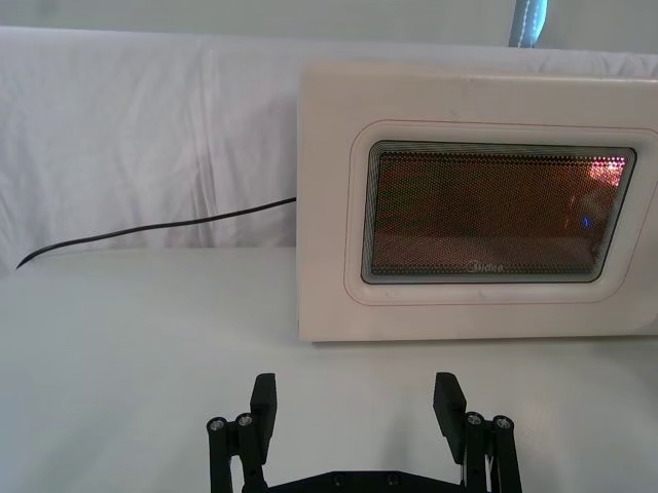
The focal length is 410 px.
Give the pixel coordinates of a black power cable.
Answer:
[156, 226]

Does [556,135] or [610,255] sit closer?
[556,135]

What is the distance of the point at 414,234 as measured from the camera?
0.345 meters

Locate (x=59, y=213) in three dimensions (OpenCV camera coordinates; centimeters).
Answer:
(-43.3, -5.5, 64.1)

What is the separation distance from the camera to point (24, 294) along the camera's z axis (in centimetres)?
48.8

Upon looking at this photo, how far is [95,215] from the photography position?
650 mm

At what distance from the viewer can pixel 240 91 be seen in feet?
2.013

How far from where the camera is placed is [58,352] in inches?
15.52

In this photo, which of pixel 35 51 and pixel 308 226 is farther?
pixel 35 51

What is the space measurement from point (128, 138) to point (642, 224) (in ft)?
2.155

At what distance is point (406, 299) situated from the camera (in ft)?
1.203

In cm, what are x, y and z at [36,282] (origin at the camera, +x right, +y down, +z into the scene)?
(-37.4, 4.5, 51.1)

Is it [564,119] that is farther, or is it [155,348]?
[155,348]

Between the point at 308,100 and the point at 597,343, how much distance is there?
0.371 m

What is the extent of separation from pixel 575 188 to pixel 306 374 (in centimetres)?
28.1

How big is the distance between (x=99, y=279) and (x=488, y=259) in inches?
18.56

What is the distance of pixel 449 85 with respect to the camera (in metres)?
0.295

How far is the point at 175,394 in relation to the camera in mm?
348
